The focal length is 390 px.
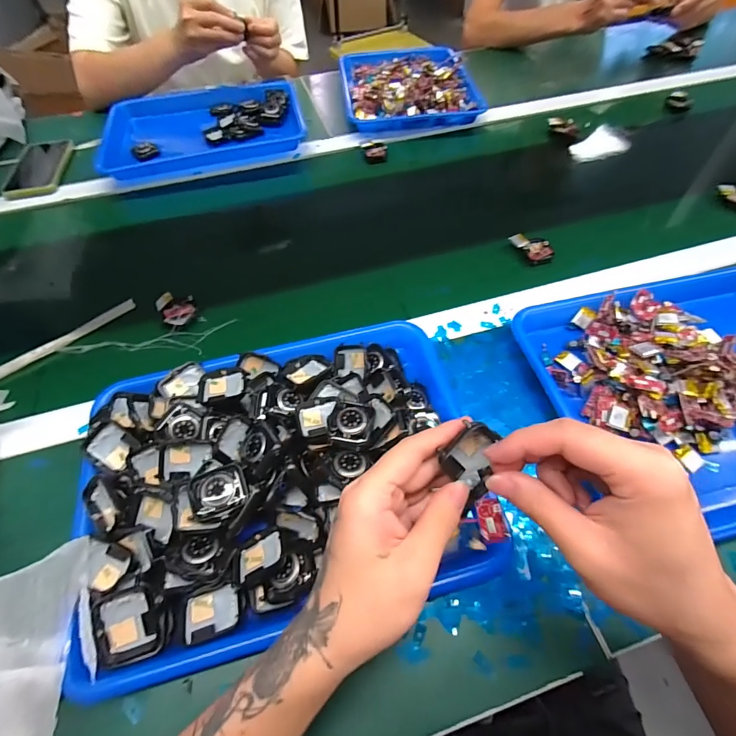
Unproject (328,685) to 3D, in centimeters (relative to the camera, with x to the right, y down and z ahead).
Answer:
(-2.0, 16.2, 19.8)

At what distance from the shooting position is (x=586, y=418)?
371 mm

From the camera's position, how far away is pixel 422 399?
37.3 cm

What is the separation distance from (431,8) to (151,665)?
2822 millimetres

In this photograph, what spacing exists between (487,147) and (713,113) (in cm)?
68.6

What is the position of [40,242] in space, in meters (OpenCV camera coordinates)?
(-0.601, -0.230, 0.710)

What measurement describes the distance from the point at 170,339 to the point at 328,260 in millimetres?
757

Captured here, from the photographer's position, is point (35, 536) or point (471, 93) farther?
point (471, 93)

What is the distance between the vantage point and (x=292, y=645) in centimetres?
20.3

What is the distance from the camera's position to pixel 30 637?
0.26 m

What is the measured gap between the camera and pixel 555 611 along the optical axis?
29.5 centimetres

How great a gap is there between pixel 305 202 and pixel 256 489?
90.4 centimetres

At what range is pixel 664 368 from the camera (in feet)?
1.23

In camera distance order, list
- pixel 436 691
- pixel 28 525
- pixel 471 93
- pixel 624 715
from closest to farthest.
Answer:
pixel 436 691 → pixel 28 525 → pixel 624 715 → pixel 471 93

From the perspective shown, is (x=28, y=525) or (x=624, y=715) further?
(x=624, y=715)

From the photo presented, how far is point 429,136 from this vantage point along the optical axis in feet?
2.29

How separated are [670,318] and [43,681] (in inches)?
24.09

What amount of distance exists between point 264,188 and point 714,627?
851 mm

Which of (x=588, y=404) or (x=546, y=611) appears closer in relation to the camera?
(x=546, y=611)

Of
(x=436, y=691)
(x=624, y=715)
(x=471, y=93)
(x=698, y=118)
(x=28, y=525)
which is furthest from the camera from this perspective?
(x=698, y=118)

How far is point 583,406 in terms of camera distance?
1.237ft

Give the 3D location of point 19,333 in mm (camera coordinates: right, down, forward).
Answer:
(-660, -65, 733)

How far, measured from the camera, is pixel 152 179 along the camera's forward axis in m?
0.61
